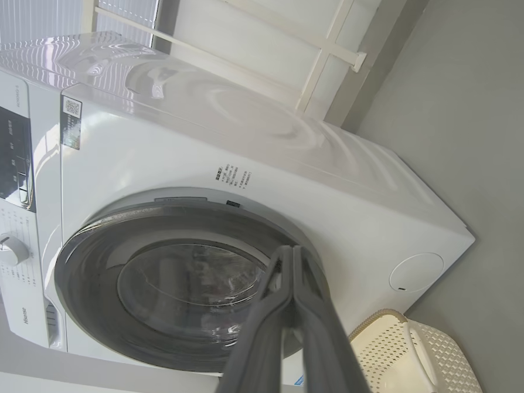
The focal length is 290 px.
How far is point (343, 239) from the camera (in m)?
0.466
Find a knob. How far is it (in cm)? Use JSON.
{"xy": [10, 250], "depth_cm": 44.3}
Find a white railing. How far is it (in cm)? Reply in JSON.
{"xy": [325, 43], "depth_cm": 97.9}
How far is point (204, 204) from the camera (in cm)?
37.7
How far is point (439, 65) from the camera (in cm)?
76.2
